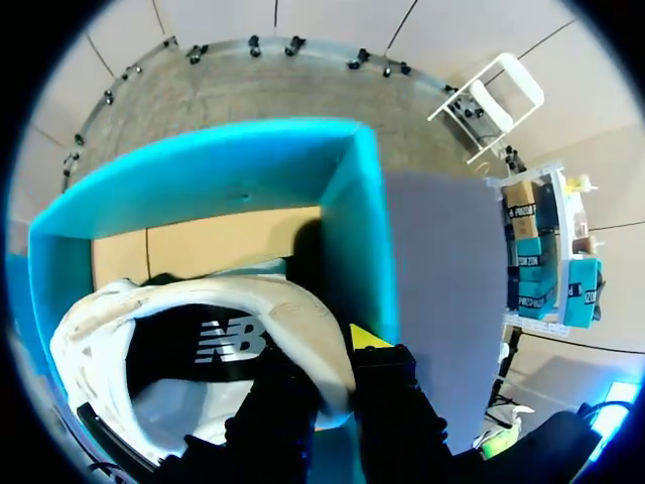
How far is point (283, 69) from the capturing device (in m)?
1.022

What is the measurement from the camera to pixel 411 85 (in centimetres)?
122.3

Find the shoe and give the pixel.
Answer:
(203, 304)

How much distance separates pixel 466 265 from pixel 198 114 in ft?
4.799

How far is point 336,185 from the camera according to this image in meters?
0.136

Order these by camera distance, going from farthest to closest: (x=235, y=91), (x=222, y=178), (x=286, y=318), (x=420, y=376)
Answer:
(x=235, y=91) → (x=420, y=376) → (x=222, y=178) → (x=286, y=318)

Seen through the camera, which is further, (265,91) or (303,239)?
(265,91)

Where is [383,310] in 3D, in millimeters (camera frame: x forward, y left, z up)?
(90, -21, -28)

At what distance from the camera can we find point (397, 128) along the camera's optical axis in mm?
1151

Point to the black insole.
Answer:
(213,348)

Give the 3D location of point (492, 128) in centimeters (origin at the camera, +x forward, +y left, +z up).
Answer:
(138.3, -149.1, 114.6)

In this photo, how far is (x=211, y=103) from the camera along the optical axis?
2.983 feet

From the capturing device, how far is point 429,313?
9.88 inches

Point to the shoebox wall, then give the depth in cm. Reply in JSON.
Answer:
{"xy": [348, 232], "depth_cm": 12.4}

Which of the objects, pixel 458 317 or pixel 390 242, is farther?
pixel 458 317

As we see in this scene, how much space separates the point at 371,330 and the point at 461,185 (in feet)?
0.927

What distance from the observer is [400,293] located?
0.244m

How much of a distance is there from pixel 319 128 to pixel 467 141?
1.776 metres

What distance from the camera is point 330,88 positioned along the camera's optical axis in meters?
1.075

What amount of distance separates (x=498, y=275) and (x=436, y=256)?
0.496 ft
